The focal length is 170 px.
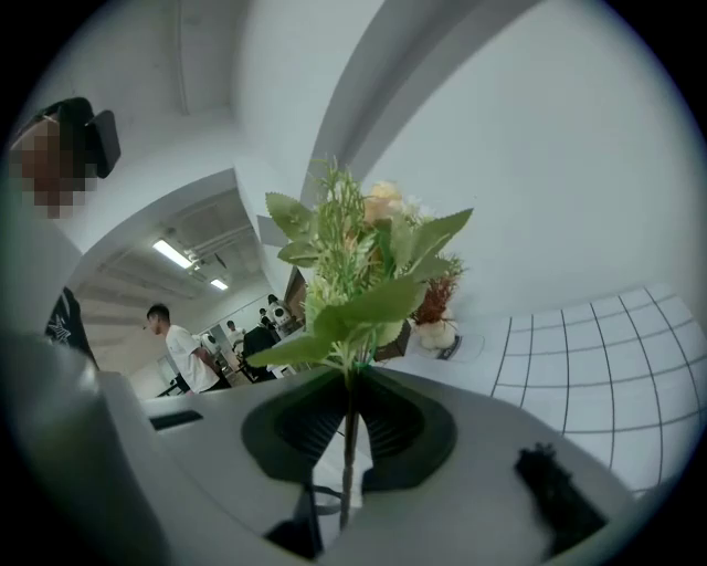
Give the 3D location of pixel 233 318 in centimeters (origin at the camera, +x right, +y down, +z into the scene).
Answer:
(-397.8, 119.0, 469.2)

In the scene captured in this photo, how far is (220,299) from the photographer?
4.660m

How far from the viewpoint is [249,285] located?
499.9 cm

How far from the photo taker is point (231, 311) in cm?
470.9

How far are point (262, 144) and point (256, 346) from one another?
250.5 centimetres

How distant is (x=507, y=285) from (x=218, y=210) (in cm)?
341.1

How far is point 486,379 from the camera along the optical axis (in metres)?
0.221

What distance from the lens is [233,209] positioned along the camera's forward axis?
234.5cm

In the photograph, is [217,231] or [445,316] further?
[217,231]

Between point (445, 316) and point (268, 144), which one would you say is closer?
point (445, 316)

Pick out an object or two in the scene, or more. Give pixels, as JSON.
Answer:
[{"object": "flowers", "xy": [366, 266]}]

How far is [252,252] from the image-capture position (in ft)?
14.029

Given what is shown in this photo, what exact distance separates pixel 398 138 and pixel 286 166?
0.541 meters

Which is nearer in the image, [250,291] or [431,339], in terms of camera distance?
[431,339]

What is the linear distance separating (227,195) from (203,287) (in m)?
4.380

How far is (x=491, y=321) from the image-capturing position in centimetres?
34.3

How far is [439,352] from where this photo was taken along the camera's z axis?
37.1 centimetres

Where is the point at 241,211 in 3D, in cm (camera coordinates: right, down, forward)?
(-203.3, -127.2, 251.0)
